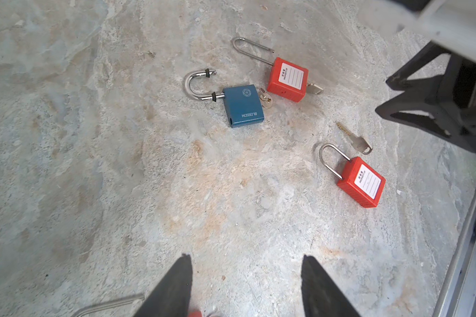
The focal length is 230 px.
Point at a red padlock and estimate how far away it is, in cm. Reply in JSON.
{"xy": [360, 181], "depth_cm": 27.4}
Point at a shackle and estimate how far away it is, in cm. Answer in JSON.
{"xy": [326, 145], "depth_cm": 28.9}
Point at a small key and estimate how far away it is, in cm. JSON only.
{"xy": [360, 144], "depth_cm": 31.5}
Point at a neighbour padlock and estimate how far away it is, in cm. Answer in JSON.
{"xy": [287, 84], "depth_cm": 28.6}
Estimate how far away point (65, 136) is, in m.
0.222
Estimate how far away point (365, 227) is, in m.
0.281
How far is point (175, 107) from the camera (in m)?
0.260
